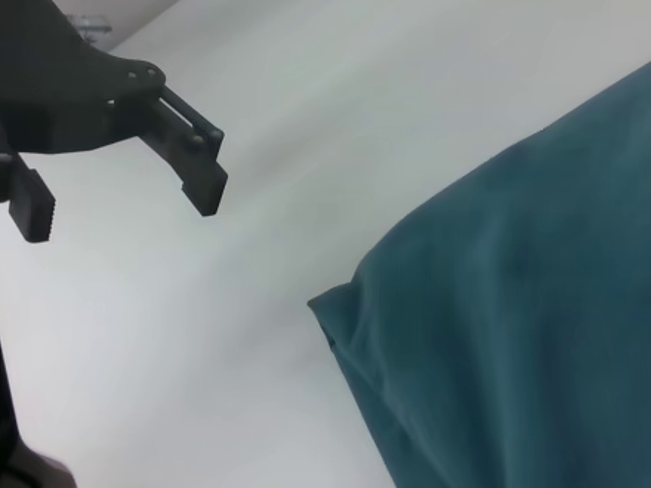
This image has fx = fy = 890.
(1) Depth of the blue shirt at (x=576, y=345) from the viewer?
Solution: around 34.7 centimetres
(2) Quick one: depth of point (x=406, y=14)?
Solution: around 60.3 centimetres
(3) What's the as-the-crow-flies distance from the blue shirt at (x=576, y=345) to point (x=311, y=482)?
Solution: around 12.1 centimetres
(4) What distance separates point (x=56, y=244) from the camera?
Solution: around 61.5 centimetres
